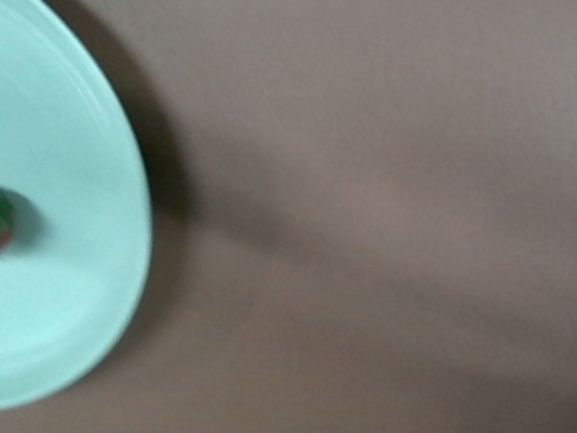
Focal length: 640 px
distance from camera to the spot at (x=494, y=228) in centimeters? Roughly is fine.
27
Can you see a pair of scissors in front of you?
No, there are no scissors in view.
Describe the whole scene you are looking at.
A pale mint-green plate sits at the left, partly cut off by the edge of the view, with a small green and red item just visible on it. The rest of the view is a plain brownish surface with soft shadows across it.
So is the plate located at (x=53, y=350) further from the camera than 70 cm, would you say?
no
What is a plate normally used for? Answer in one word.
Serving
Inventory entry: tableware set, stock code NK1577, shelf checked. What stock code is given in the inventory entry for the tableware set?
The stock code is NK1577.
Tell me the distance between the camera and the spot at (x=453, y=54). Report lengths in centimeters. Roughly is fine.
25
